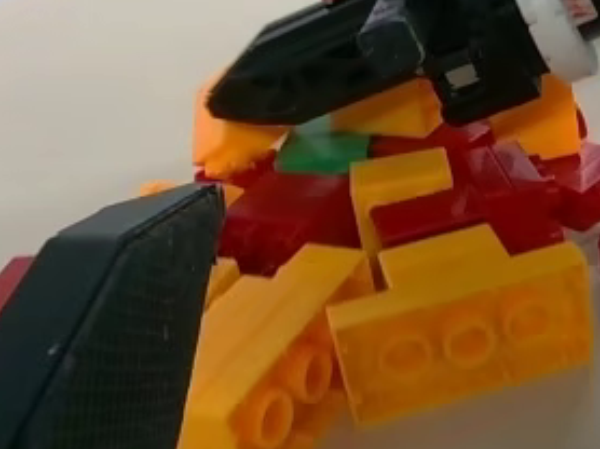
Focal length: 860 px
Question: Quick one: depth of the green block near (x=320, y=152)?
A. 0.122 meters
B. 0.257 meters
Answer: B

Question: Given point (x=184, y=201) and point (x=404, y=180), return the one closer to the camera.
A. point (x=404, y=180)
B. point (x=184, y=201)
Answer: B

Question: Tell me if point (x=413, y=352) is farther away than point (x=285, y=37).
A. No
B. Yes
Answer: A

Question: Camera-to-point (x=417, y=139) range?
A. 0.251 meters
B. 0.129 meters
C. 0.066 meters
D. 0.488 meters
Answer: A

